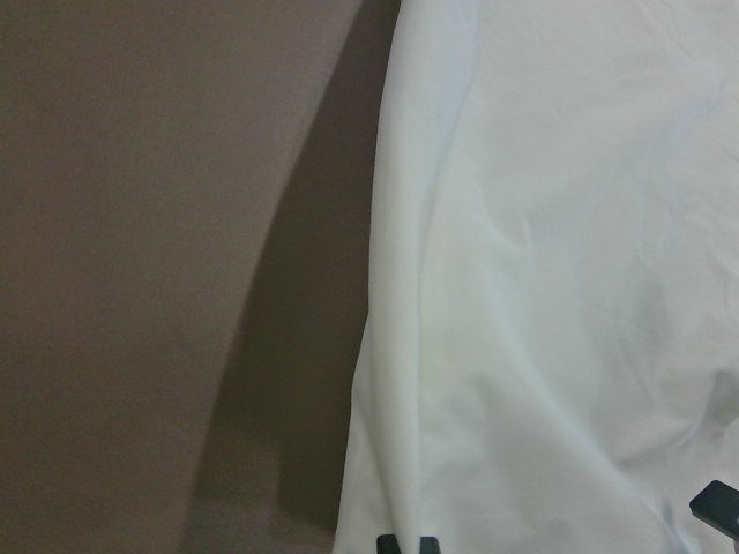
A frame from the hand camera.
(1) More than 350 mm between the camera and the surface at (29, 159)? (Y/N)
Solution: N
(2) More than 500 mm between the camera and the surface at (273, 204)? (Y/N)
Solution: N
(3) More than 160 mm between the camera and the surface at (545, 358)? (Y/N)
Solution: Y
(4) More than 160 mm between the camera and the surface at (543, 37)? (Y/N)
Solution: Y
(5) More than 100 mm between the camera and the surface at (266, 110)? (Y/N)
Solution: Y
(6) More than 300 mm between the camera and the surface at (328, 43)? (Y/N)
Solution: N
